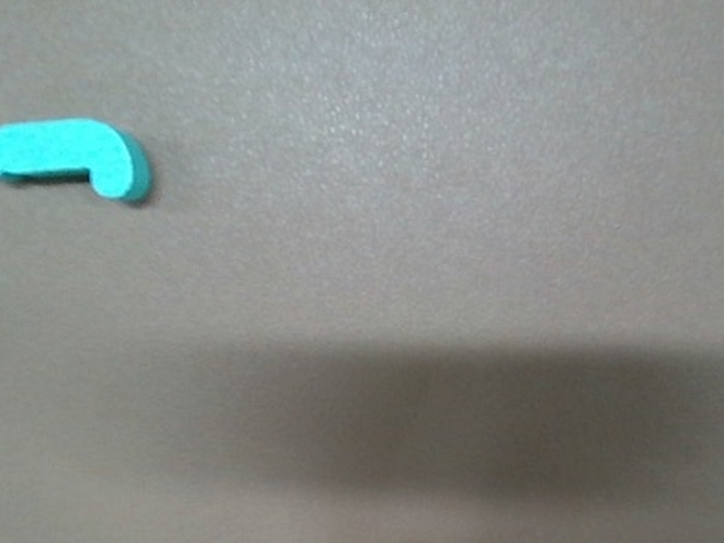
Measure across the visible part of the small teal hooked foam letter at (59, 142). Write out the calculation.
True size ≈ 1.1 cm
Edge pixels: (54, 176), (63, 118)
Size in the image = √((63 - 54)² + (176 - 118)²) = 59 px
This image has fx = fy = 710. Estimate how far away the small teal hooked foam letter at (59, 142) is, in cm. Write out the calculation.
Depth = focal length · true size / size in the image = 710 · 1.1 / 59 = 13.2 cm
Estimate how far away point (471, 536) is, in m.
0.152
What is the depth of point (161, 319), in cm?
14.7
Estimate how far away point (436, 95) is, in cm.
13.8
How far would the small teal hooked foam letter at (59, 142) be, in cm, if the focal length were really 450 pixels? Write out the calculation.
Depth = focal length · true size / size in the image = 450 · 1.1 / 59 = 8.4 cm
